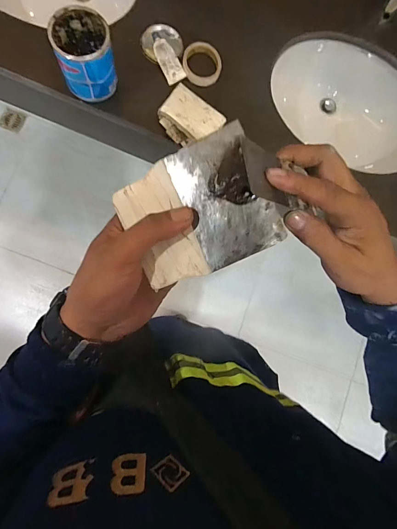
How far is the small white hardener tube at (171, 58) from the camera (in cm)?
72.0
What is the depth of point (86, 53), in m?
0.588
